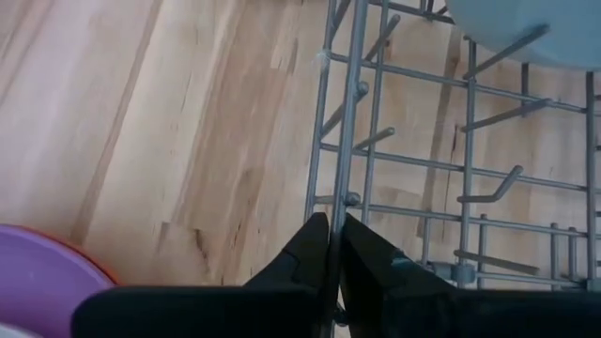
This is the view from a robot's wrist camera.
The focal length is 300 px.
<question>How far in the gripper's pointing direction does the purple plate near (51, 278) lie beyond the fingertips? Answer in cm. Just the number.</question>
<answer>4.4</answer>
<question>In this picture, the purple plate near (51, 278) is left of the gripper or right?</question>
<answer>left</answer>
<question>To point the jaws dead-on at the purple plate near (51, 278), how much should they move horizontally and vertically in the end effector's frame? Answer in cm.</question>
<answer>15.6 left, 6.3 down</answer>
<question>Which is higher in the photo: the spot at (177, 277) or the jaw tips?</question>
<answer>the jaw tips</answer>
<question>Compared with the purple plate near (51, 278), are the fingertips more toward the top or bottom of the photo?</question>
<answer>top</answer>
